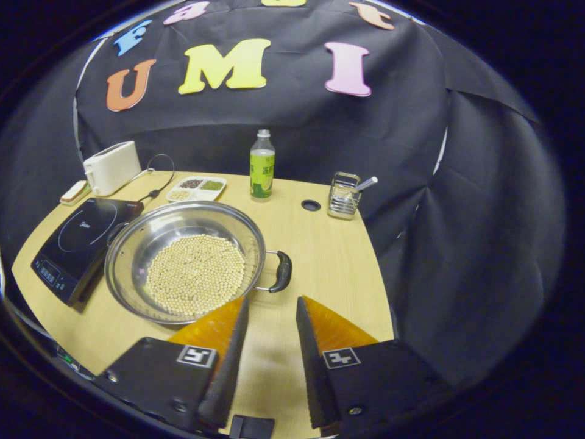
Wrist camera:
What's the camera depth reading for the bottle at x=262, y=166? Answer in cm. 46.3cm.
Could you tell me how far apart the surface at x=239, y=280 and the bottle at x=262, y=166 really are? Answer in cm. 30.9cm.
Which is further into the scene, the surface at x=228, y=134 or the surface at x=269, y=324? The surface at x=228, y=134.
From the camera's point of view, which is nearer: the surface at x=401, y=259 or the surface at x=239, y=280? The surface at x=239, y=280.
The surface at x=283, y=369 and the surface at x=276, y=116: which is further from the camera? The surface at x=276, y=116.
